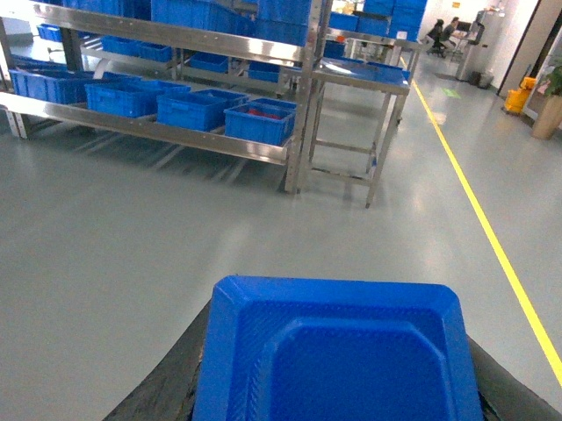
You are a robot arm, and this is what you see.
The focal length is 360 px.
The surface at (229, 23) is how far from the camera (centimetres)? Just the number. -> 213.2
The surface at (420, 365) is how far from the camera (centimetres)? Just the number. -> 6.2
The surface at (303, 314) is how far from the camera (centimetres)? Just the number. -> 6.4
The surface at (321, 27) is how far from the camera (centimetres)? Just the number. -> 234.9
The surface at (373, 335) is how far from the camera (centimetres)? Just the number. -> 6.3
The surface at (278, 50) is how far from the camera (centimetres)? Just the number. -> 178.9
